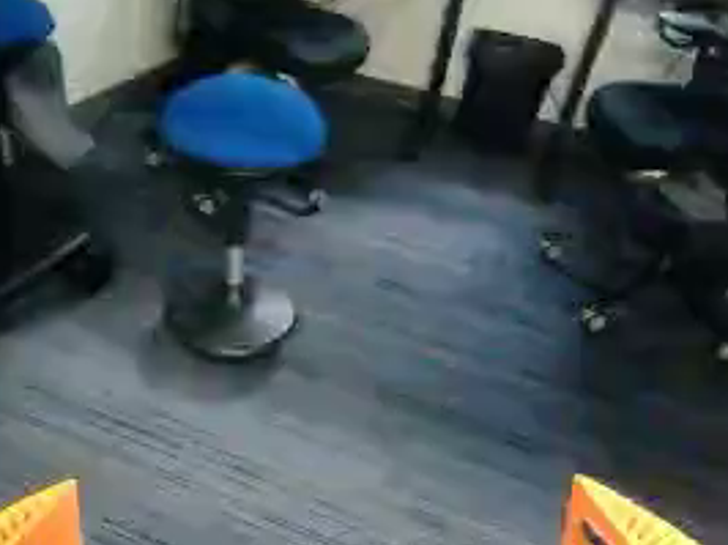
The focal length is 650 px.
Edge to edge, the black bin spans 0.30m.
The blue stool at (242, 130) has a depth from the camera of 1.19m.
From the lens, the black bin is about 2.50m away.
